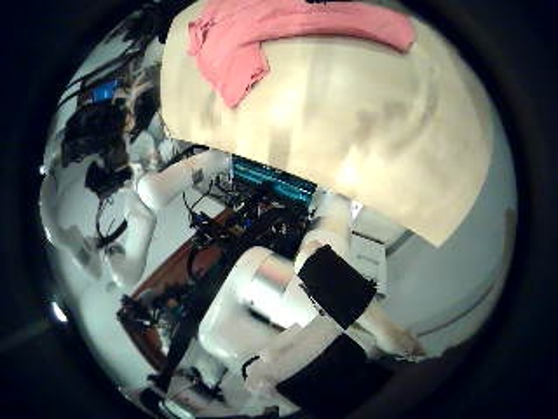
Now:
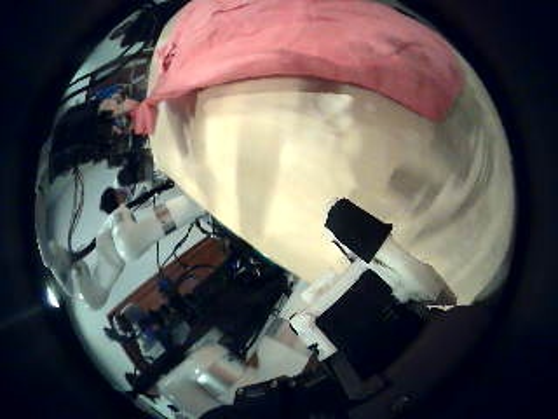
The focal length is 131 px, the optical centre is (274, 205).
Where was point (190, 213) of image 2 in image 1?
[216, 162]
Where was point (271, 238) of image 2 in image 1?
[300, 152]
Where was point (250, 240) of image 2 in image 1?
[280, 164]
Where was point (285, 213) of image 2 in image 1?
[311, 126]
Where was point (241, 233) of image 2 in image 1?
[272, 160]
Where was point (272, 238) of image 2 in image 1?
[301, 152]
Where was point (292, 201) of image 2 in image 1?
[316, 115]
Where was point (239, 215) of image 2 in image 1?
[272, 142]
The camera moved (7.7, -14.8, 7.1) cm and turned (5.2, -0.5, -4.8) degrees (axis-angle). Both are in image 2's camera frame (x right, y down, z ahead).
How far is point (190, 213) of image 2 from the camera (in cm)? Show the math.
In image 1: (216, 162)
Lens distortion: too large to triangulate
Depth by eye ≈ 38.3 cm
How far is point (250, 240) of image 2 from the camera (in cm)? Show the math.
In image 1: (280, 164)
Lens distortion: small
Corrected for the turn = (280, 164) rotated by (-5.2, 0.5, 4.8) degrees = (284, 177)
Parallax in y = 177 - 240 = -63 px
Pixels from centre = 177 - 205 = -28 px
Depth = (focal length · move down - pixels from centre · move ahead) / parallax = (131 · (-14.8) - (-28) · 7.1) / (-63) = (-1938.8 - (-198.8)) / (-63) = -1740 / (-63) = 27.6 cm
